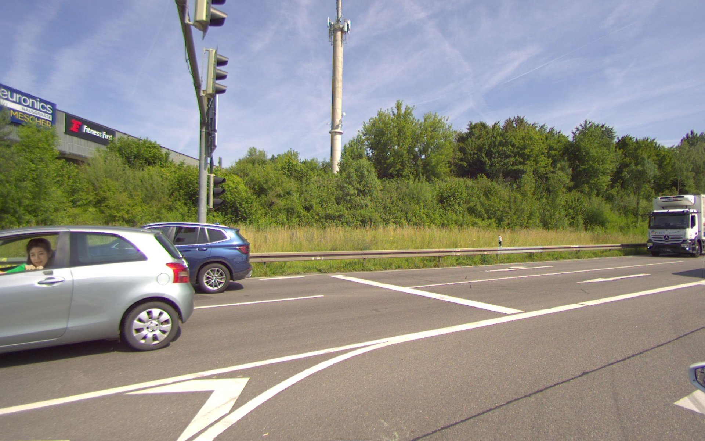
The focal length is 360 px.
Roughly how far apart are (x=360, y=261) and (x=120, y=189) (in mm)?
21212

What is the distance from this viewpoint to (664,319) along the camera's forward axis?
6042 millimetres

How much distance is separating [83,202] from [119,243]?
82.2 feet

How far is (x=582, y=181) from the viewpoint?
160 ft

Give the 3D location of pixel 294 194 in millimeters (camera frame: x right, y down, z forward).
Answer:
(-5306, -2374, 31630)

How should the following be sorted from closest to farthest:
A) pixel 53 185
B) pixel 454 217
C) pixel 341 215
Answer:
pixel 53 185 → pixel 341 215 → pixel 454 217

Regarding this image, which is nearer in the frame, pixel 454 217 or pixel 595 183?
pixel 454 217

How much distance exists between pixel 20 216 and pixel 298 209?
17563 mm

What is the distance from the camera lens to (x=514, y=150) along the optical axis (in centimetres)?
4829

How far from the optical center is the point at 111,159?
84.0ft

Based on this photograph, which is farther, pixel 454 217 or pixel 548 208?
pixel 548 208

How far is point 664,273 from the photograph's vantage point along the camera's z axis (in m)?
13.1

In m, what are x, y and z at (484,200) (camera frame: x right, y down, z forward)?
(14.52, -2.45, 40.44)

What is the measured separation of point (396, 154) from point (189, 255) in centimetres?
3796

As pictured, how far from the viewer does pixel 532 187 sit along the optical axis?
46688 millimetres

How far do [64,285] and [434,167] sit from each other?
41336 millimetres

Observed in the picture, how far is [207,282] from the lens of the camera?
15.8 feet

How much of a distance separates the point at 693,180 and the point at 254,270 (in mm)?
76880

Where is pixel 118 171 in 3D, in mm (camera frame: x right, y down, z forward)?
(-16815, -3529, 25625)

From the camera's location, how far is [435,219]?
1440 inches

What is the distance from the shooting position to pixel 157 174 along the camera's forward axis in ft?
86.9

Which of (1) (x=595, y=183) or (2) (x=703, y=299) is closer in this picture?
(2) (x=703, y=299)

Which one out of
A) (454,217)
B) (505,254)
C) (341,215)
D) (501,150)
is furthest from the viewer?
(501,150)
